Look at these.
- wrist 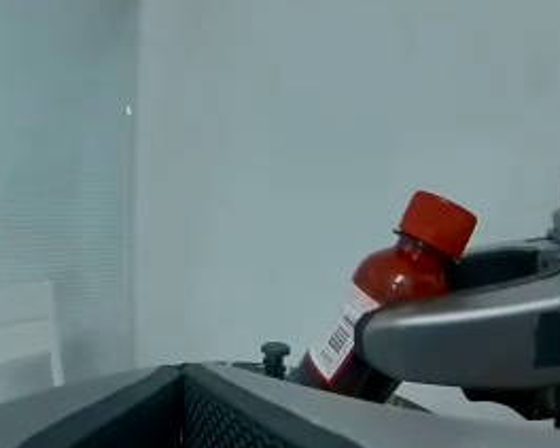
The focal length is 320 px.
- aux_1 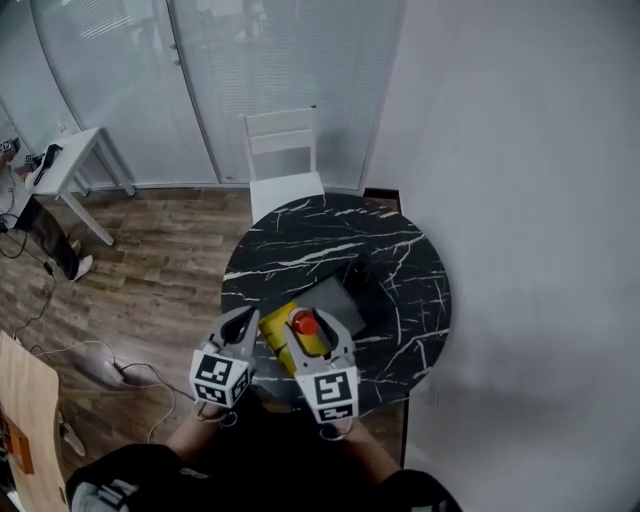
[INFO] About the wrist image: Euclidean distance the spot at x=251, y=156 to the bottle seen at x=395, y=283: 925 mm.
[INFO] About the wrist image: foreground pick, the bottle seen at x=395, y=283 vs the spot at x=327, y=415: The spot at x=327, y=415.
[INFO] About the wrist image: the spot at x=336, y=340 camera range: 135 mm.
